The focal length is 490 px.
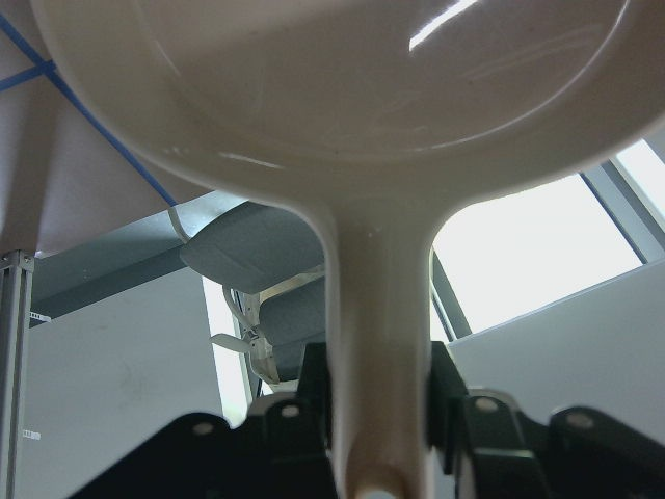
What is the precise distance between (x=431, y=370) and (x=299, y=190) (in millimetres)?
65

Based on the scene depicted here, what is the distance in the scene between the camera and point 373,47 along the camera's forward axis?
181 millimetres

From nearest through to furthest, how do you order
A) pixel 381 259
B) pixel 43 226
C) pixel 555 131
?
1. pixel 381 259
2. pixel 555 131
3. pixel 43 226

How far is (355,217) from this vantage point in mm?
137

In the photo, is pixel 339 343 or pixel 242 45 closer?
pixel 339 343

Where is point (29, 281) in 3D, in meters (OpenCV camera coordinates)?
(-0.422, 0.045, 0.657)

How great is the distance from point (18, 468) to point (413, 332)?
0.614 meters

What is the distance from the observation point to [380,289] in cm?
13.2

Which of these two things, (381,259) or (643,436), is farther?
(381,259)

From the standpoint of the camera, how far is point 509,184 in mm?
142

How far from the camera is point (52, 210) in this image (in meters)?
0.601

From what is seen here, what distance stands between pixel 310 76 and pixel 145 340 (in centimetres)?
181.3

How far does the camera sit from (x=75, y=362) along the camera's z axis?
183.7cm

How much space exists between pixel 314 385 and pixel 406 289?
0.035m

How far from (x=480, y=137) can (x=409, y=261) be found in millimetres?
72

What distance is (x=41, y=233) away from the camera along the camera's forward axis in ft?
2.059

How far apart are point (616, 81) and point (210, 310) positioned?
175.0cm

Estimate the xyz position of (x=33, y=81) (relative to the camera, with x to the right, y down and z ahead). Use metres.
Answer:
(-0.291, -0.158, 0.458)

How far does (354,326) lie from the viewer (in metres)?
0.132

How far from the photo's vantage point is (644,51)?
0.158 meters

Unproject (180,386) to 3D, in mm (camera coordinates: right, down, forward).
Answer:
(-560, 482, 1694)

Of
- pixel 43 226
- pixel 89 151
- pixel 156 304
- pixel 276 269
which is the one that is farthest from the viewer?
pixel 156 304

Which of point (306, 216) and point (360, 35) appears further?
point (360, 35)
